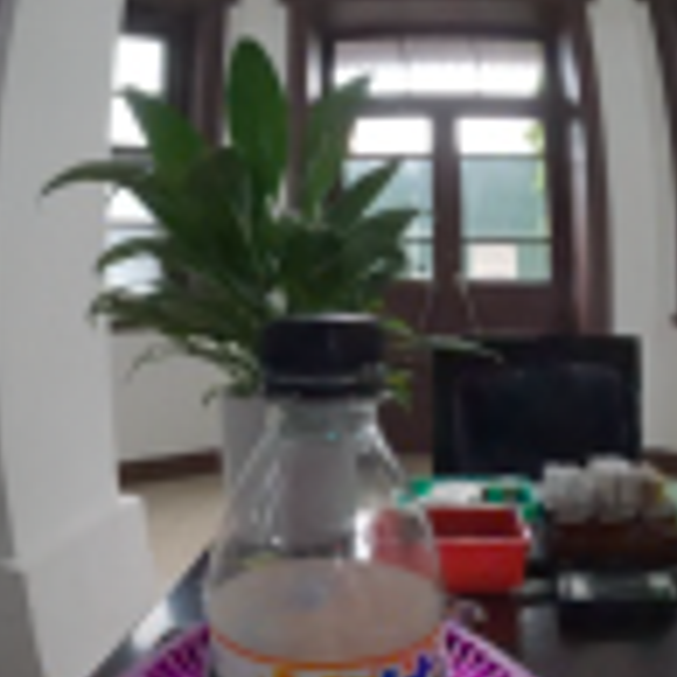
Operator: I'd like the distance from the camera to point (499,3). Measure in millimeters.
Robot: 3253 millimeters, roughly.
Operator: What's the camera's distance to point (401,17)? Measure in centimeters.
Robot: Looks like 349.5 centimeters.
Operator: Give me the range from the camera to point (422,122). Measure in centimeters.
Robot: 372.9 centimeters.
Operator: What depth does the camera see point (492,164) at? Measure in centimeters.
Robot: Close to 369.3 centimeters.
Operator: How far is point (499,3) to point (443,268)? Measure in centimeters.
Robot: I'd say 175.2 centimeters.
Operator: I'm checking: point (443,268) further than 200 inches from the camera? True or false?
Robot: False.
